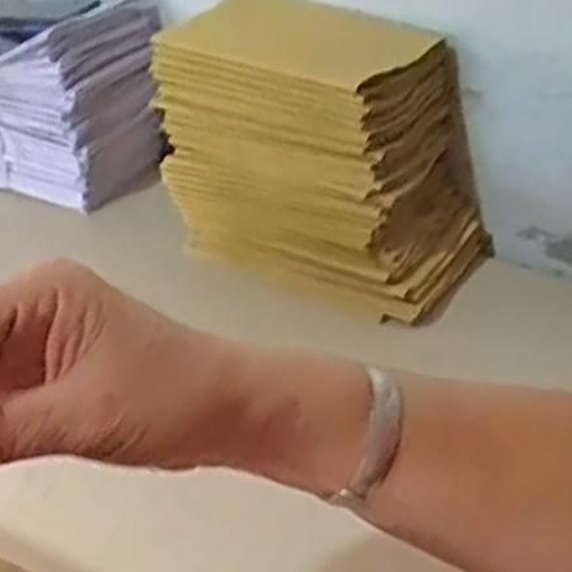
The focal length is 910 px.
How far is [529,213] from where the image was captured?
770mm

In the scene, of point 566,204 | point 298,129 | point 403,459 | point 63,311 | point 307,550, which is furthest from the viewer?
point 566,204

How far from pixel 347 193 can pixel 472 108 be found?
0.509 ft

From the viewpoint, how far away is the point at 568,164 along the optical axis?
73.2 centimetres

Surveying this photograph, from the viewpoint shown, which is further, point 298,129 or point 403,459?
point 298,129

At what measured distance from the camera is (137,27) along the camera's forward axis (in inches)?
32.94

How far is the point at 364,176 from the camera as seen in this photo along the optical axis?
0.656 metres

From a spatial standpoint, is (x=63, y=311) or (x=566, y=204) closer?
(x=63, y=311)

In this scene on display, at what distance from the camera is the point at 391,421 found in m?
0.339

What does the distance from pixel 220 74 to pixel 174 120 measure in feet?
0.215

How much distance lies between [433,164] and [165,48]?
0.236 m

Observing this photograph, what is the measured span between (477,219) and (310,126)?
7.64 inches

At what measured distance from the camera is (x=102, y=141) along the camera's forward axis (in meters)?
0.872

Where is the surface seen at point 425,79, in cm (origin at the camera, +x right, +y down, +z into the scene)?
(11.0, -16.2, 71.3)

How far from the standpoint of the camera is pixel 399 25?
29.24 inches

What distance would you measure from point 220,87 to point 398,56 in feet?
0.540

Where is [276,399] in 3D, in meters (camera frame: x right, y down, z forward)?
(-0.003, 0.040, 0.321)

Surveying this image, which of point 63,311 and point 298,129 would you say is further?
point 298,129

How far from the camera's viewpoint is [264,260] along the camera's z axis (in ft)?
2.454

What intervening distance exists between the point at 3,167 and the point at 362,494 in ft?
2.087

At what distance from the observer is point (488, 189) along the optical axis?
77.3 centimetres

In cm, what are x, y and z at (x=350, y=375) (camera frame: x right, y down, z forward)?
(2.4, 3.3, 34.2)

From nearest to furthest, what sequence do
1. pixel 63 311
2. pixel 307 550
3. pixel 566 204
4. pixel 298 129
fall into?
pixel 63 311 → pixel 307 550 → pixel 298 129 → pixel 566 204
